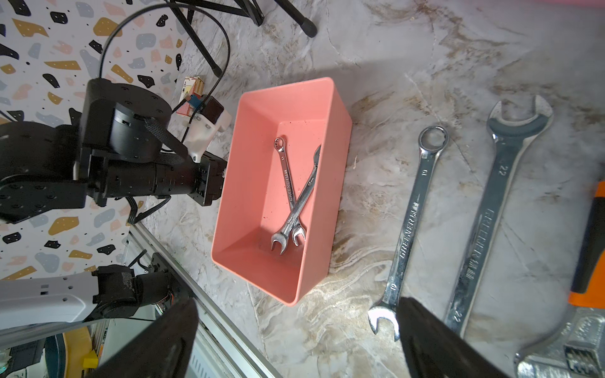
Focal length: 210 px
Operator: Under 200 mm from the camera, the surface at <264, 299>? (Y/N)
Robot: N
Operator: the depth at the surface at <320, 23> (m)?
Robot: That's 0.351 m.
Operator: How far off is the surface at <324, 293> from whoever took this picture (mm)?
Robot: Approximately 289 mm.
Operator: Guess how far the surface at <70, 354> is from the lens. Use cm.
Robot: Roughly 70.2 cm from the viewpoint.
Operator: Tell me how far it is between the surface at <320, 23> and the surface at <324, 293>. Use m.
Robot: About 0.394 m.
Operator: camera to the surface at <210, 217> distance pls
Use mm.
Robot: Approximately 458 mm.
